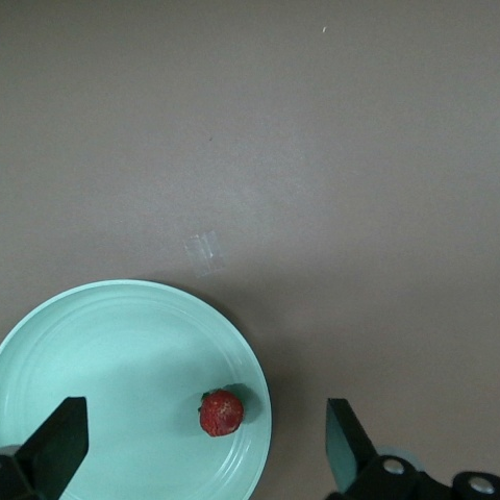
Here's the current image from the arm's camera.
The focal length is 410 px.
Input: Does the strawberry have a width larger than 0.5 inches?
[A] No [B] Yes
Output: B
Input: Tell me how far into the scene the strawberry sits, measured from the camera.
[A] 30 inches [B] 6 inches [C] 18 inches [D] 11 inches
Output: D
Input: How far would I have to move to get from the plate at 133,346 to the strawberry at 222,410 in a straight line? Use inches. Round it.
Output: 3 inches
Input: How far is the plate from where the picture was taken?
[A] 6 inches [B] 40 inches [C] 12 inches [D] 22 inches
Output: C
